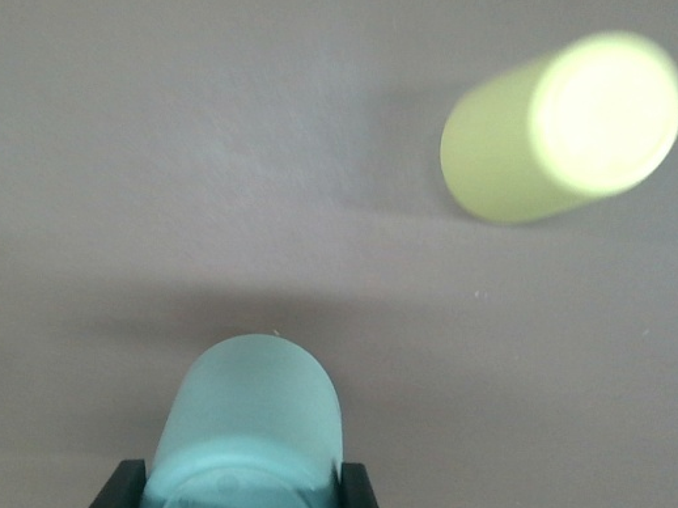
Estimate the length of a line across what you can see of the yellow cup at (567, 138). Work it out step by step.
Physical size ≈ 6.0 cm
Endpoints: (533, 60), (595, 200)
Size in pixels = √((595 - 533)² + (200 - 60)²) = 153 px
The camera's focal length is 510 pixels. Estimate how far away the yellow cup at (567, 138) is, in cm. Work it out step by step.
Distance = focal length × physical size / size in pixels = 510 × 6.0 / 153 = 20.0 cm
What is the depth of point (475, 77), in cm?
25.9
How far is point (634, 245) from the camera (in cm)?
27.0
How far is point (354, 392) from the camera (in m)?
0.282
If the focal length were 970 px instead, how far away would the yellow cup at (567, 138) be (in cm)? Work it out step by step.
Distance = focal length × physical size / size in pixels = 970 × 6.0 / 153 = 38.0 cm
